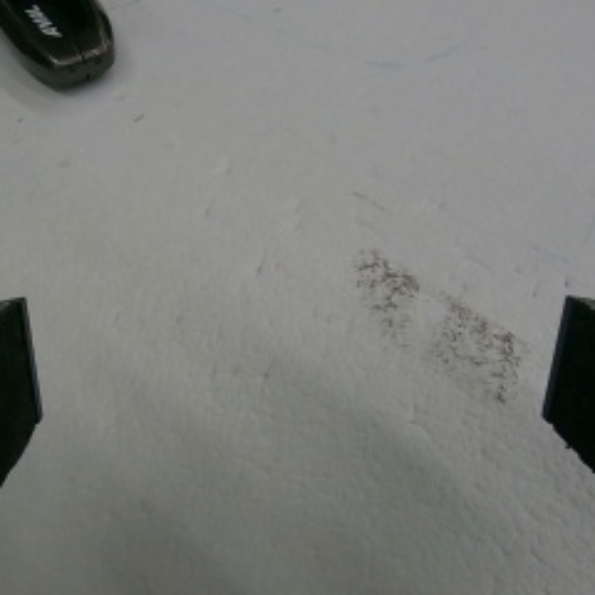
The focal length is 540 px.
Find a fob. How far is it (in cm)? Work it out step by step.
Location: (55, 30)
Endpoints: (11, 43), (112, 43)
Apparent size = 112 - 11 = 101 px
Physical size: about 4.0 cm
Depth = focal length * physical size / apparent size = 540 * 4.0 / 101 = 21.4 cm
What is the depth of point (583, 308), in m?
0.086
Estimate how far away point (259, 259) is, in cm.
15.9
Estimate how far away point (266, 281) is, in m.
0.155
